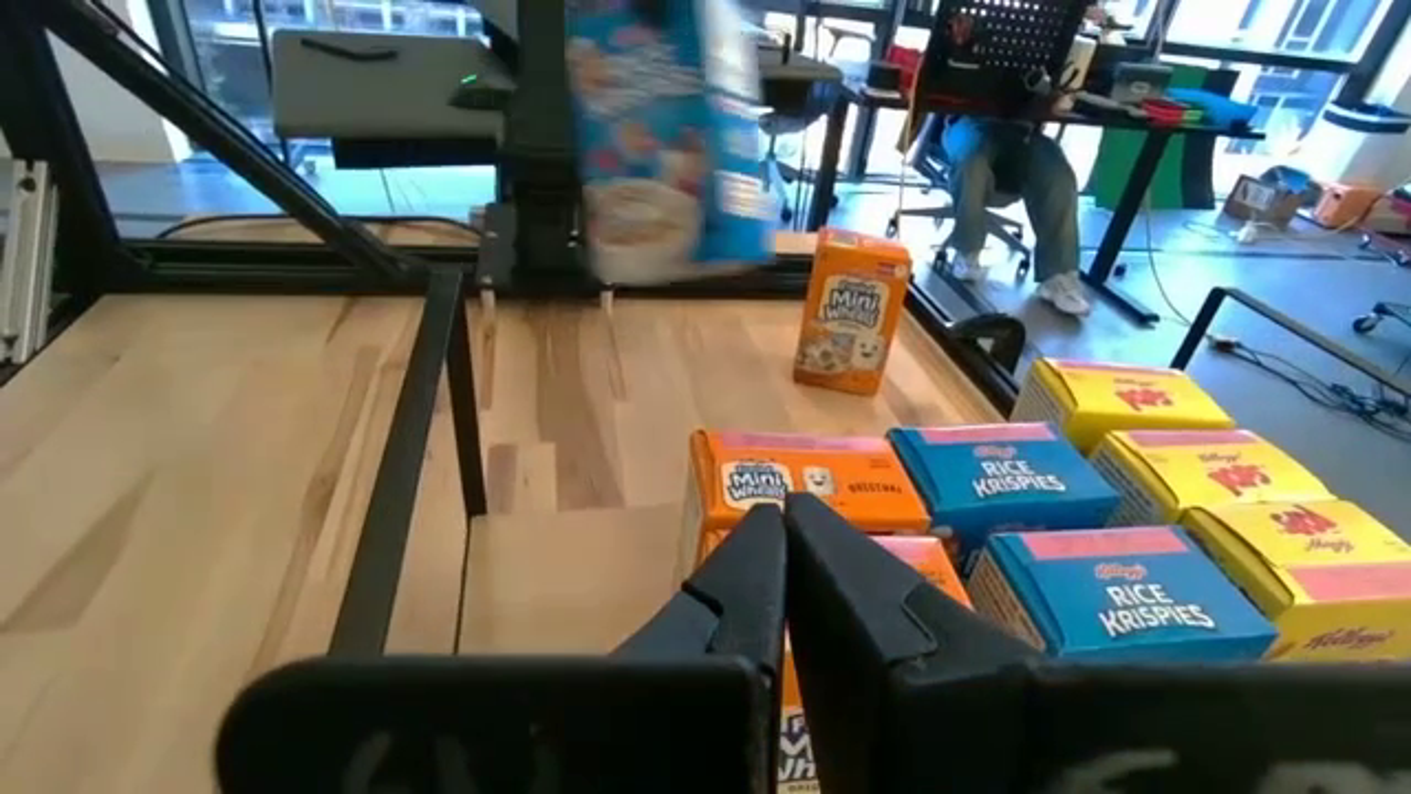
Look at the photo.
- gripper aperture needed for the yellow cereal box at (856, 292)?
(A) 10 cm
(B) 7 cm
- B
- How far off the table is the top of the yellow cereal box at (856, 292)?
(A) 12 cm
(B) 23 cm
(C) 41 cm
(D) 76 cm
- A
